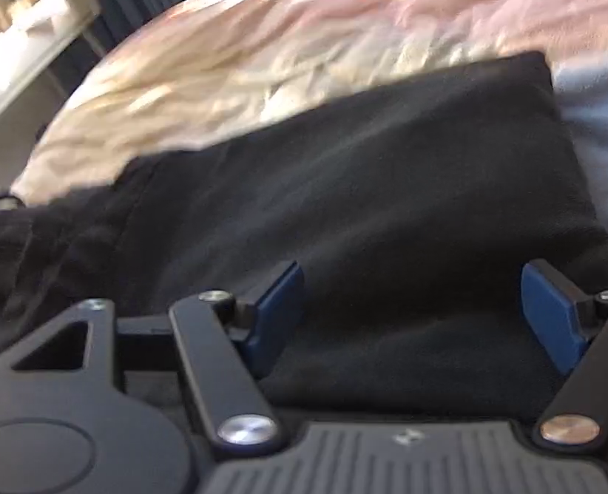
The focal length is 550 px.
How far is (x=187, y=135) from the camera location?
1.547 feet

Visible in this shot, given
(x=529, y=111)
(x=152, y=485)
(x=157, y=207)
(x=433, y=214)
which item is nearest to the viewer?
(x=152, y=485)

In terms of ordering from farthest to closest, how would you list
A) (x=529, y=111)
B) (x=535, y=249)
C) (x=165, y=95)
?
1. (x=165, y=95)
2. (x=529, y=111)
3. (x=535, y=249)

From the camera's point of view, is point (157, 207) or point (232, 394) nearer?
point (232, 394)

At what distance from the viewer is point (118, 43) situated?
1869mm

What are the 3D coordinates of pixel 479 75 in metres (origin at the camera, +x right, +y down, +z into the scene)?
(0.087, -0.085, 0.255)

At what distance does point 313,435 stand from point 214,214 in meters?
0.241

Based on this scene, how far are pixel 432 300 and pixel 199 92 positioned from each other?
1.311ft

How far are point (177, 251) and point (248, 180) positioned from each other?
5.5 centimetres

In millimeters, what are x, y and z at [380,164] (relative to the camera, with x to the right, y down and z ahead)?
(33, -36, 237)

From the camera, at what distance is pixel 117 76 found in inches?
24.65

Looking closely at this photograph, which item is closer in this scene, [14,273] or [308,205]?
[308,205]

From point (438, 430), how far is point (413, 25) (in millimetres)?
425

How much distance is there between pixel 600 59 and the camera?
0.934ft

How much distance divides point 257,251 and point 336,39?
0.941 ft

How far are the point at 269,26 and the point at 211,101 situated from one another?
4.48 inches

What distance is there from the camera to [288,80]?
45.6cm

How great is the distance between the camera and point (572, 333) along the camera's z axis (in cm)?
9.4

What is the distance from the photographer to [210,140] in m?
0.451

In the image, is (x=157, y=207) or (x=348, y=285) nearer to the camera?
(x=348, y=285)

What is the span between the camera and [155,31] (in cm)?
65.4

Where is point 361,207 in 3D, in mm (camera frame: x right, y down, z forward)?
(24, -16, 225)

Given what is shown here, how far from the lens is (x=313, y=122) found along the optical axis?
0.300 meters
